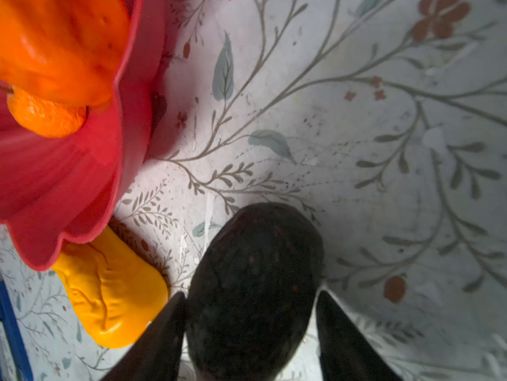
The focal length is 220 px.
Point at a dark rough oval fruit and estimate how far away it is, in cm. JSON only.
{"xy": [256, 277], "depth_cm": 7.7}
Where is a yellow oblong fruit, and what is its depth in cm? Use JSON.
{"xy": [116, 290], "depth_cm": 13.4}
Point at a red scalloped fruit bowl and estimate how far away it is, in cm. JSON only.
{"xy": [54, 185], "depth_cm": 18.0}
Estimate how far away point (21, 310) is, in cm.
32.2
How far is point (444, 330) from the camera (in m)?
0.082
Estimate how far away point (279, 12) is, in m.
0.103
